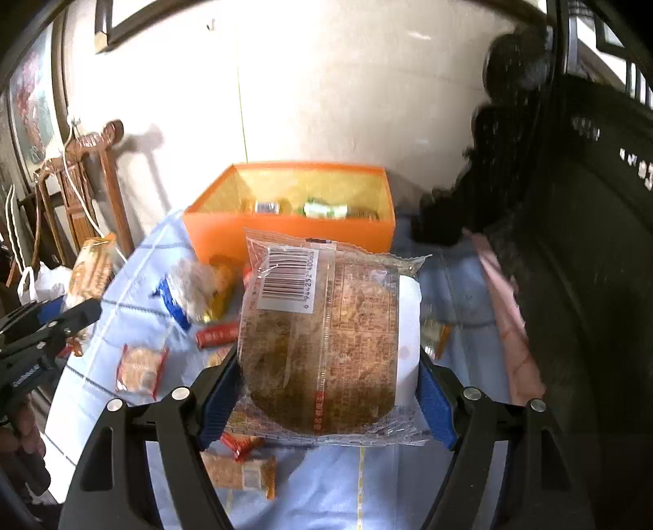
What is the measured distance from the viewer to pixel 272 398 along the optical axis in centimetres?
8.9

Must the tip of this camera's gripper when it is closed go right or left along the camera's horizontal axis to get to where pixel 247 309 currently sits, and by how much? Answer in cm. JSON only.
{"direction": "left", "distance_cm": 3.5}

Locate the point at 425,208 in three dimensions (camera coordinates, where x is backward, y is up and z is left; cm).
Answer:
(-44.7, 13.1, -18.7)

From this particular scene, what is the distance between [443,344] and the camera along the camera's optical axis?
0.33m

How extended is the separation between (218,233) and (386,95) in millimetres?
392

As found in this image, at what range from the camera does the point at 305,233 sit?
360 mm

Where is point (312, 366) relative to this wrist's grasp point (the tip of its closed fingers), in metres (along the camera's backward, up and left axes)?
(0.035, 0.001, 0.007)

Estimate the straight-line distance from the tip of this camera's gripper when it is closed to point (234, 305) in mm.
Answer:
279

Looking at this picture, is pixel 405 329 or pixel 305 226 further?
pixel 305 226

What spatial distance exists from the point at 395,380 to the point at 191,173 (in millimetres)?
660

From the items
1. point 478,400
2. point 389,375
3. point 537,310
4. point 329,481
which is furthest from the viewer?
point 537,310

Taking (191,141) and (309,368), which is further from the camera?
(191,141)

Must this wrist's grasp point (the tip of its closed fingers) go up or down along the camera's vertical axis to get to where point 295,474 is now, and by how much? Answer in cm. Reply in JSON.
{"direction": "down", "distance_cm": 18.1}

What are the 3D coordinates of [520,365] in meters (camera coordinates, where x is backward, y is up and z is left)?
(-0.291, -0.139, -0.299)

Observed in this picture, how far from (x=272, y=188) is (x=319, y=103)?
0.720 ft

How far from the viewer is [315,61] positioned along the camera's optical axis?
0.34 meters

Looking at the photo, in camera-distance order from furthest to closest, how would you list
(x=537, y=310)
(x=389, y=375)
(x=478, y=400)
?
1. (x=537, y=310)
2. (x=389, y=375)
3. (x=478, y=400)

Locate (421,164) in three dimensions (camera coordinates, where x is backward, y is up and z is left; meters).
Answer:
(-0.463, 0.233, -0.193)

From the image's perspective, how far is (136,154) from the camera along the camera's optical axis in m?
0.49

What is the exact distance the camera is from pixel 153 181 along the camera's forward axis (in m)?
0.56

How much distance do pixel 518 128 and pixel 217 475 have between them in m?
0.66

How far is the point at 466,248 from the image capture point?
0.47 metres

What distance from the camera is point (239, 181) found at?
20.25 inches

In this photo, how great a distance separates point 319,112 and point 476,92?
1.041 feet

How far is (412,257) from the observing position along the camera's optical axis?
45.7 cm

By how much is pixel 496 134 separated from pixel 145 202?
91.6 cm

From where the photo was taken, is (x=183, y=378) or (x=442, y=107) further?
(x=442, y=107)
